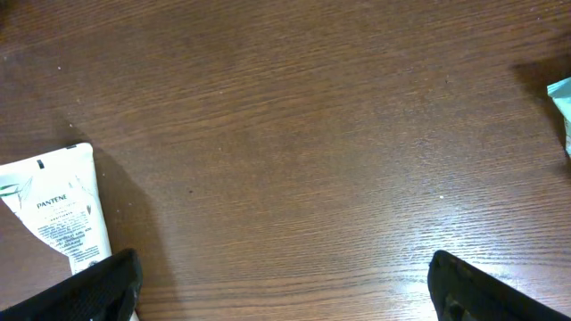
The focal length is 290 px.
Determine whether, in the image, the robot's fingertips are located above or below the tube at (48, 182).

below

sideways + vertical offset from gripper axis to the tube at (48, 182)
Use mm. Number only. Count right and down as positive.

(-195, 45)

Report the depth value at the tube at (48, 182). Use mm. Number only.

238

